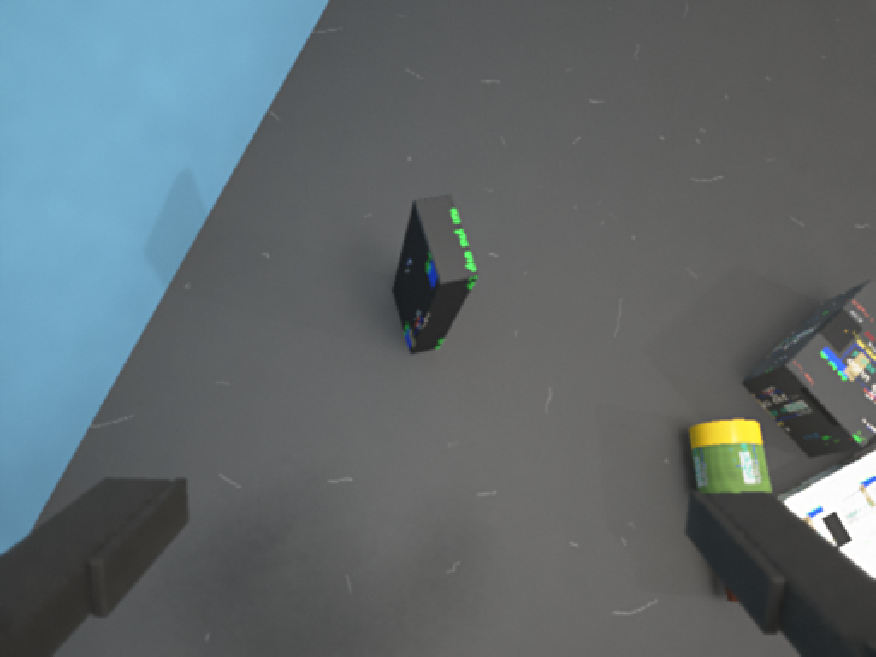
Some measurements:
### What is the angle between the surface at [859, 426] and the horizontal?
~1 deg

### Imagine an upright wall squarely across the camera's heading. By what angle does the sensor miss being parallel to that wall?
~68 deg

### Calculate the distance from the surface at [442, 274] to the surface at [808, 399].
~29.2 centimetres

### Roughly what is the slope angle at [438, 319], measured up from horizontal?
~90 deg

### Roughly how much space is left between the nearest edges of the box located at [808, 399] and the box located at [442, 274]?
~24.0 centimetres

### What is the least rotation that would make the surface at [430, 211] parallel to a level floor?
~0 deg

